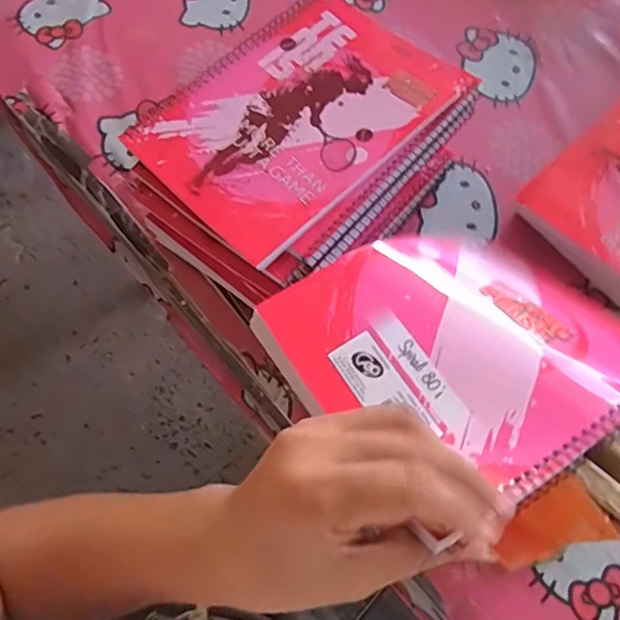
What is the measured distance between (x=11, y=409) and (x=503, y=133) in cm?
127.5

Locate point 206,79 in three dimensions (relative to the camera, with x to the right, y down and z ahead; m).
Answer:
(-0.075, -0.168, 0.410)

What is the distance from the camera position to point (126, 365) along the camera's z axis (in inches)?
52.74

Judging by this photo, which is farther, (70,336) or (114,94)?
(70,336)

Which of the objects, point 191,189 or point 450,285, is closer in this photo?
point 450,285

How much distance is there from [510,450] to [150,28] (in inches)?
19.91

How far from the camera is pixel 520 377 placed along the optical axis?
10.40 inches

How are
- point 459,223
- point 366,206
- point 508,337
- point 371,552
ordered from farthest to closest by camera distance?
point 459,223, point 366,206, point 508,337, point 371,552

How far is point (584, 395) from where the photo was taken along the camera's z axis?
10.22 inches

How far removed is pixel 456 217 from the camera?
0.436m

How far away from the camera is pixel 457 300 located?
0.927 feet

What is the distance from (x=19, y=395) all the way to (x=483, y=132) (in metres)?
1.257

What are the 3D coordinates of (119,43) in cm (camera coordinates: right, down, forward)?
(-17.9, -25.1, 53.3)

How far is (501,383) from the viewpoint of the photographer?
0.263 meters

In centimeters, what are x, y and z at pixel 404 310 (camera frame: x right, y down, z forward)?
(4.9, 0.0, 28.1)

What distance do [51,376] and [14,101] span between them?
98.8cm

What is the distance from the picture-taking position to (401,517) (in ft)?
0.618

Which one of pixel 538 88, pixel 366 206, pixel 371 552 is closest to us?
pixel 371 552

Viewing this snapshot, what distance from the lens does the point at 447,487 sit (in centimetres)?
19.1

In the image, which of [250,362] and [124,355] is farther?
[124,355]

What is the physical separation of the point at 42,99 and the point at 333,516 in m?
0.468

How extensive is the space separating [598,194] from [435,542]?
0.294 m

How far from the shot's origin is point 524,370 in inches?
10.46
